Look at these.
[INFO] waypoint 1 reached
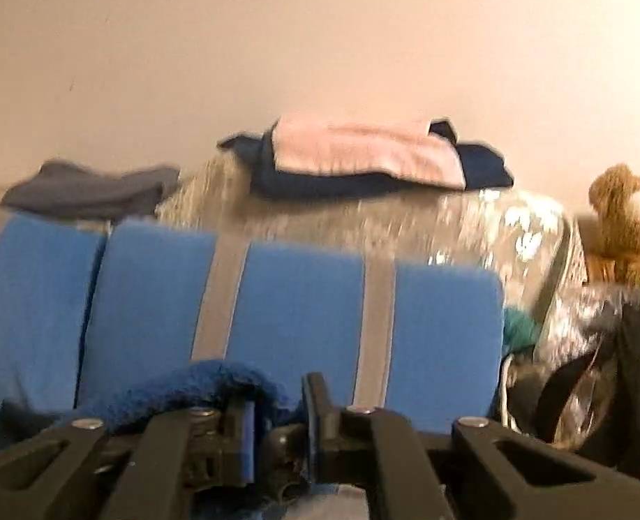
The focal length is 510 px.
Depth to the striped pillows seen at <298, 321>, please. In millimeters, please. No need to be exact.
662 mm.
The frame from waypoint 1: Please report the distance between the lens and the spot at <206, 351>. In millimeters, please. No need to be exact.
645 mm.
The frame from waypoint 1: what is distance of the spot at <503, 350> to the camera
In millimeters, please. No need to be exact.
717 mm.
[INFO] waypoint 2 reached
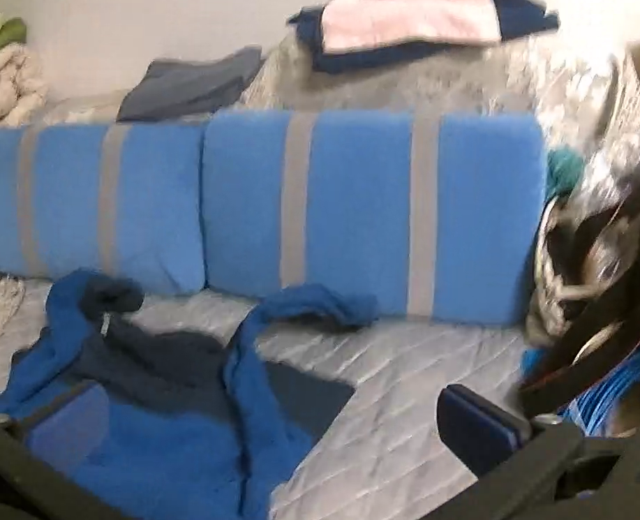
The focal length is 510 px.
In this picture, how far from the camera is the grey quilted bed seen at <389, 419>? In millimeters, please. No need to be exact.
679 mm.
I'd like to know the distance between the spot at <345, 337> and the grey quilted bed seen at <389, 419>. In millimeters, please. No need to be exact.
184 mm.
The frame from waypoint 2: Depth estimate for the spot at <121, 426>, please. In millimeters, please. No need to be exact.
651 mm.
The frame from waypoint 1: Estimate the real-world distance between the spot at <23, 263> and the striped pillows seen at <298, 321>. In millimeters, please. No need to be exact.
398 mm.
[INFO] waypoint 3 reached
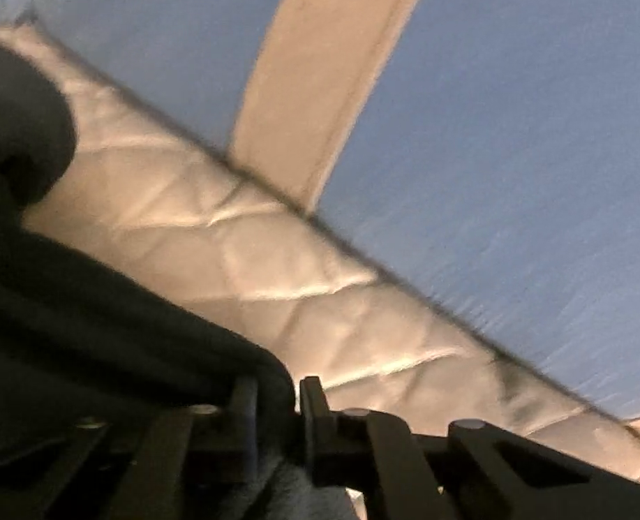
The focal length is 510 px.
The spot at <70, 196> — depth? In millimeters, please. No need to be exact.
195 mm.
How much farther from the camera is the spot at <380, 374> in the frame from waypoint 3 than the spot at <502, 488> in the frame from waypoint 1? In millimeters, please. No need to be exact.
127 mm.
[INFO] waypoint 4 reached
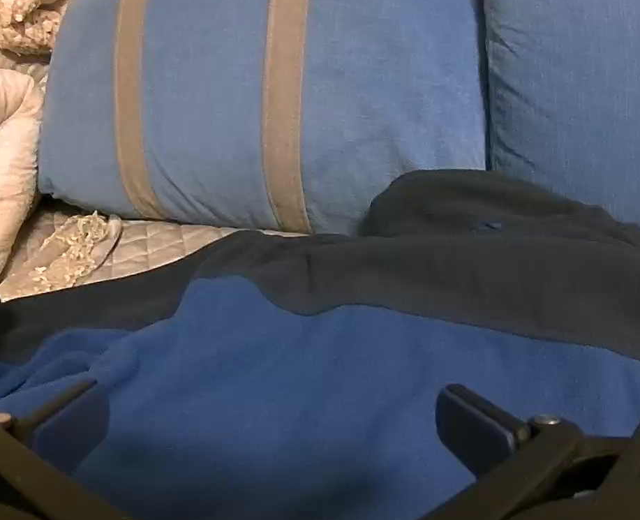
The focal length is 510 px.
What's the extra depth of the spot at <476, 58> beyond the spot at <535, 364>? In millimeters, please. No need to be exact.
179 mm.
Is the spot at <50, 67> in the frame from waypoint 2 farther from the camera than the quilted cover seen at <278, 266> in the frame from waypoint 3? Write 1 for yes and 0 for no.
1
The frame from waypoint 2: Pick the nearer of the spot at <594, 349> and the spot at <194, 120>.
The spot at <594, 349>.
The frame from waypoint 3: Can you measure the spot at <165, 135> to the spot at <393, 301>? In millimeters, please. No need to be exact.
128 mm.
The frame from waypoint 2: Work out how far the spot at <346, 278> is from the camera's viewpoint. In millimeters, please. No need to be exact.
847 mm.
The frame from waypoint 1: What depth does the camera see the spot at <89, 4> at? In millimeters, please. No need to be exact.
914 mm.
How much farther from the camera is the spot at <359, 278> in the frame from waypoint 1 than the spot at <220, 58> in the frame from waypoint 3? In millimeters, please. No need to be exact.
483 mm.
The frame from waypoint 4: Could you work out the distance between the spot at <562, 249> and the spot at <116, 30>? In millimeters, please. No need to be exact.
524 mm.
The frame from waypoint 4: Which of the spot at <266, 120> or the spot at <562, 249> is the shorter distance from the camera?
The spot at <562, 249>.
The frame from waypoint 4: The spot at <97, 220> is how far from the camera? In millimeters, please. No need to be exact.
598 mm.
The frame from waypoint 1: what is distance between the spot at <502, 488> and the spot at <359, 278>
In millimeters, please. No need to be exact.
627 mm.
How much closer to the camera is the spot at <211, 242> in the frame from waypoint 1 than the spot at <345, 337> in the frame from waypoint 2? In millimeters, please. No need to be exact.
125 mm.
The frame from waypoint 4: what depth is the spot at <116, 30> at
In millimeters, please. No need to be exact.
537 mm.
